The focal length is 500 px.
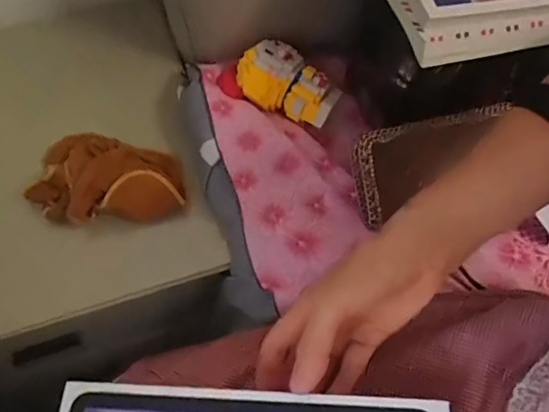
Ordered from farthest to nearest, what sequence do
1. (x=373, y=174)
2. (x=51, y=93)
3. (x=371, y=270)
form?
(x=51, y=93) > (x=373, y=174) > (x=371, y=270)

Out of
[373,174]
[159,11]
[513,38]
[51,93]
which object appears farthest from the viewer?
[51,93]

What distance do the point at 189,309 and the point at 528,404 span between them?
483mm

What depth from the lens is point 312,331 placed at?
0.318 m

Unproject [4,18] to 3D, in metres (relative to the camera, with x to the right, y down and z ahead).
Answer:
(-0.339, -0.235, 0.628)

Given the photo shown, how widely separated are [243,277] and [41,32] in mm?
428

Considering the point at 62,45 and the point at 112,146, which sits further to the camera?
the point at 62,45

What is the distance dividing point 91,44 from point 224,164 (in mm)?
286

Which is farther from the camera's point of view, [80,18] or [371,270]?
[80,18]

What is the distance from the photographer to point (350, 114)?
563mm

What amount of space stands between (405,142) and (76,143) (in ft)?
1.104

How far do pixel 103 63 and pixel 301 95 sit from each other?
302 mm

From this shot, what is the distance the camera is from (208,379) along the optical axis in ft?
1.385

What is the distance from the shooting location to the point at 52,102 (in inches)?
27.75

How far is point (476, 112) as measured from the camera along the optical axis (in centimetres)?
50.2

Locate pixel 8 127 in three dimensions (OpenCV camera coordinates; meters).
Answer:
(-0.382, -0.113, 0.718)

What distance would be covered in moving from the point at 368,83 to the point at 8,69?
1.577 feet

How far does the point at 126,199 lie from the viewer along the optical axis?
1.664 feet

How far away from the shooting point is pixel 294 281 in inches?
18.21

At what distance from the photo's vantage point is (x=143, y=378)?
0.458 metres

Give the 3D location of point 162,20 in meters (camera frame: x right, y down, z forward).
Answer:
(-0.135, -0.225, 0.605)

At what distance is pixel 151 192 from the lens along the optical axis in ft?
1.666

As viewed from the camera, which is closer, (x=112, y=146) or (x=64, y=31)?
(x=112, y=146)
